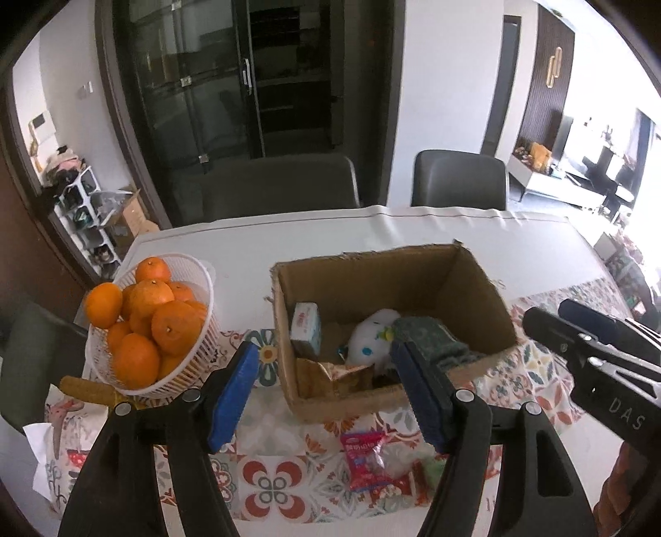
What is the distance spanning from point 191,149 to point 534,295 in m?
1.671

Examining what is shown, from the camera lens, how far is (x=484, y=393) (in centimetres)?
30.4

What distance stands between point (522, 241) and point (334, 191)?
508 millimetres

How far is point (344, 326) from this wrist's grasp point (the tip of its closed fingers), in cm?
24.6

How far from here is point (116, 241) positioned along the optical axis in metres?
1.237

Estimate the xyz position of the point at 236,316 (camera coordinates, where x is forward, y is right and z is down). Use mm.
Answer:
(398, -151, 58)

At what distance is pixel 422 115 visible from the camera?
3.518ft

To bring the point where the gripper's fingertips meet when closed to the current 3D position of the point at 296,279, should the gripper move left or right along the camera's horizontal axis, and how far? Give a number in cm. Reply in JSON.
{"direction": "left", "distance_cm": 3.4}

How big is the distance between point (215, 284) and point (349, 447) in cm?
35.5

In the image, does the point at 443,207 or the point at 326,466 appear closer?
the point at 326,466

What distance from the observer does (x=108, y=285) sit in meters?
0.309

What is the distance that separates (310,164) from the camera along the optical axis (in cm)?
52.2

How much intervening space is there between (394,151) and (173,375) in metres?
1.415

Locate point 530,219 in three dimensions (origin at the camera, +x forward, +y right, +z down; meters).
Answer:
(0.582, 0.626, -0.188)

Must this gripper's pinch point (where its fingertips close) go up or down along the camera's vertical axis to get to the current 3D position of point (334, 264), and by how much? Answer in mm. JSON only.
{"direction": "up", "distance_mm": 53}

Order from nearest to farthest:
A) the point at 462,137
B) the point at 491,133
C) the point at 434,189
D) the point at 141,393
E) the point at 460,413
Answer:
the point at 460,413, the point at 141,393, the point at 434,189, the point at 462,137, the point at 491,133

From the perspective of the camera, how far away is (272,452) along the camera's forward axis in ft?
0.878

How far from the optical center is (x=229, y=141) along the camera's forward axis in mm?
1204

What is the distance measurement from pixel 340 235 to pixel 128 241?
1.509 m

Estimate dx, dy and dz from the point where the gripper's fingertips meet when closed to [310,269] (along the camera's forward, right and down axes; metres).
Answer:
(0.144, -0.018, -0.047)

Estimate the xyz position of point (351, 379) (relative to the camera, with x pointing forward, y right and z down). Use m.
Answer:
(0.268, 0.027, 0.110)

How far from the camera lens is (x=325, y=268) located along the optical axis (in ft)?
0.907

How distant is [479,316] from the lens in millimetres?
268

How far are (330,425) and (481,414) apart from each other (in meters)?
0.276

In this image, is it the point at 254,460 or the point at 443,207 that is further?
the point at 443,207

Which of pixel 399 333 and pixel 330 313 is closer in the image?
pixel 399 333

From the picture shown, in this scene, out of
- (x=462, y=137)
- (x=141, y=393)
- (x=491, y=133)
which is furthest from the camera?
(x=491, y=133)
